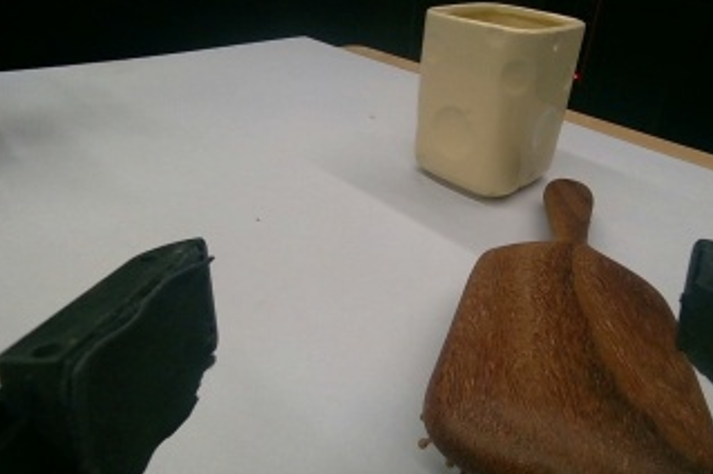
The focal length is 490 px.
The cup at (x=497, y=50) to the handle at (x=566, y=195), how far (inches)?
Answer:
4 in
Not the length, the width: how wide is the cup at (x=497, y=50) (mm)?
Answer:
About 93 mm across.
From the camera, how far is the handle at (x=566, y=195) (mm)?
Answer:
The camera is 288 mm from the handle at (x=566, y=195).
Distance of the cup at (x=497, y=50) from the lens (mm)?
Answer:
Maybe 270 mm.
